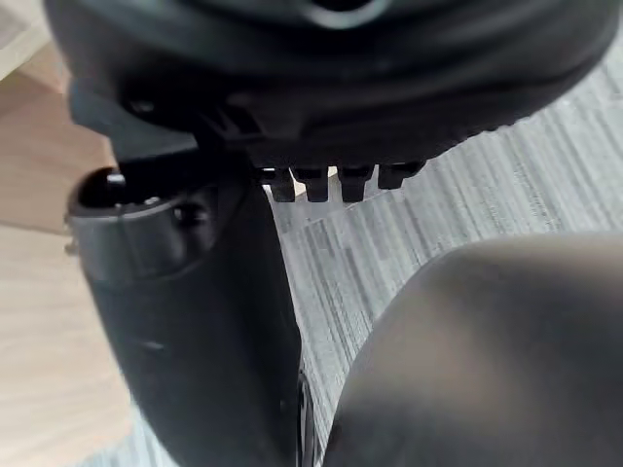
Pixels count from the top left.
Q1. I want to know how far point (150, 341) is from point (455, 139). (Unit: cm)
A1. Looks like 7.5 centimeters.

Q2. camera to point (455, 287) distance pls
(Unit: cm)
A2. Approximately 8.5 centimeters.

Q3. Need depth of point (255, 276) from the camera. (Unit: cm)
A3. Roughly 5.9 centimeters.

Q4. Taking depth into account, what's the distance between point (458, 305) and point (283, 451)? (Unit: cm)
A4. Roughly 5.9 centimeters.

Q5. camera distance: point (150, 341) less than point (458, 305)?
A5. Yes.

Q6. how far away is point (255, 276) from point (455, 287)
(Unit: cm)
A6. About 5.9 centimeters.

